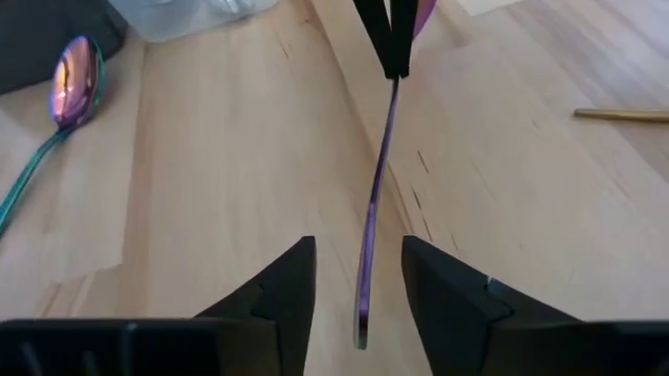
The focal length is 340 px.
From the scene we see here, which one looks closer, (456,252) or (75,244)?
(456,252)

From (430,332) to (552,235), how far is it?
0.298 ft

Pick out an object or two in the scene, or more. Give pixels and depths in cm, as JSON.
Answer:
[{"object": "slim purple spoon", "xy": [373, 198], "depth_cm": 16.5}]

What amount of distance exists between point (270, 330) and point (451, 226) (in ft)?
0.386

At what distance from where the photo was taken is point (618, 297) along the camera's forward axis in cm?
12.6

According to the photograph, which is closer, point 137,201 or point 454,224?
point 454,224

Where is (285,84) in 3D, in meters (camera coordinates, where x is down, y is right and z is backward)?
(-0.069, -0.030, -0.220)

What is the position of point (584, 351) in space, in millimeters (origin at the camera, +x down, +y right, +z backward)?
(20, 31, -41)

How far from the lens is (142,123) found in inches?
8.80

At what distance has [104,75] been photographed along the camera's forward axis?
0.240 metres

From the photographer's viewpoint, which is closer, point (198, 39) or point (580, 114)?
point (580, 114)

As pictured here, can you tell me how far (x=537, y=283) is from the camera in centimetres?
13.4

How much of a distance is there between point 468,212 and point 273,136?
0.114 metres

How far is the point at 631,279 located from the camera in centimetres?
12.9

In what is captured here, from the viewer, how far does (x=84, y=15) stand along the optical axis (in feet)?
0.793

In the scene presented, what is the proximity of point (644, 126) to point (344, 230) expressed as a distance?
0.502 ft

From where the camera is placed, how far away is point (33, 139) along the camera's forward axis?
0.768 ft

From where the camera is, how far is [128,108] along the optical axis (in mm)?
235
